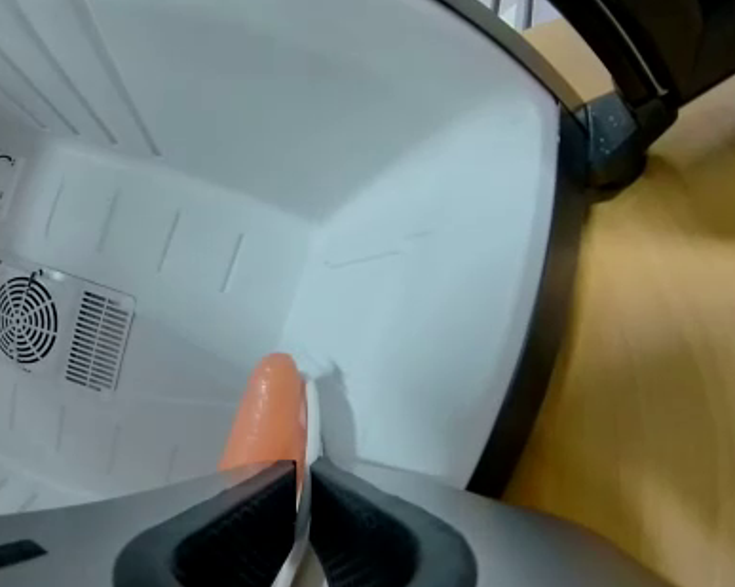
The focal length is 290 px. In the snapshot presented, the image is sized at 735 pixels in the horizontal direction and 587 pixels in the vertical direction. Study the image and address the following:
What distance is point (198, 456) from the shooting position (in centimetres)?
22.2

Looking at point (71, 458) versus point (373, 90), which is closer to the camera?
point (373, 90)

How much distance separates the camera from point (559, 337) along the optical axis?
0.103m

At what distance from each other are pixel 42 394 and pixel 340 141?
0.339 meters

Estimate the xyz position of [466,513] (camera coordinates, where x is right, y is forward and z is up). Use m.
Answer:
(0.029, 0.064, -0.057)

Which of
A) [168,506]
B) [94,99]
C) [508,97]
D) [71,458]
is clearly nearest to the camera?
[168,506]

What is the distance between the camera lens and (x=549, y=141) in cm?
8.3

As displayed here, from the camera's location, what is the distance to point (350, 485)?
0.260 ft

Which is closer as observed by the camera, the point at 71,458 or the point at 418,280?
the point at 418,280

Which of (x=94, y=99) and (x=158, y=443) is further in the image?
(x=158, y=443)

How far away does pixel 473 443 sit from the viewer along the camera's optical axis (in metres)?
0.075

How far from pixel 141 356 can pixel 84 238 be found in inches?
4.86

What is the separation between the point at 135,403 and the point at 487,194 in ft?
1.003

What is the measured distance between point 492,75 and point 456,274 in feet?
0.228

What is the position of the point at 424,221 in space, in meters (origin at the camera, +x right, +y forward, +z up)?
(0.024, 0.123, 0.031)

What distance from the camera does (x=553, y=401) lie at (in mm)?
100

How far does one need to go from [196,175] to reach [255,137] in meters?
0.106

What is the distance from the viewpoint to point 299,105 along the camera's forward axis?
12.1 cm

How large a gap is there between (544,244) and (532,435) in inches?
2.87

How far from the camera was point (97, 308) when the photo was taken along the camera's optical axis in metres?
0.187

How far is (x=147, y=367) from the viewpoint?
0.207 m

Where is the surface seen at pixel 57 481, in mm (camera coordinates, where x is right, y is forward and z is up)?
(-309, 150, -193)

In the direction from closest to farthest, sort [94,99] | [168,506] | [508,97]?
[168,506] → [508,97] → [94,99]
